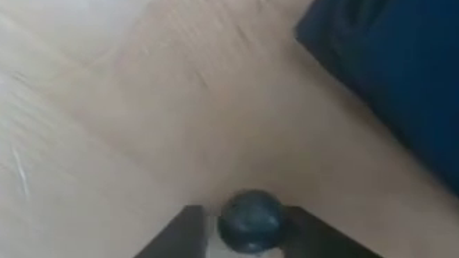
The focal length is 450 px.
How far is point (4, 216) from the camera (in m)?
0.099
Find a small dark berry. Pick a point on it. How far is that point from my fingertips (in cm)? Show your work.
Where the fingertips would meet: at (253, 232), depth ≈ 10.9 cm
Small dark berry: at (251, 218), depth ≈ 9.8 cm
Ahead = object depth - fingertip depth = 9.8 - 10.9 = -1.1 cm
Right of the fingertips ≈ -0.2 cm
Down from the fingertips ≈ -0.5 cm
Total distance = √(ahead² + right² + down²) = √((-1.1)² + (-0.2)² + (-0.5)²) = 1.2 cm
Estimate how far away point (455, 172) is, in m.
0.096
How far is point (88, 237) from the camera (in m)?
0.101
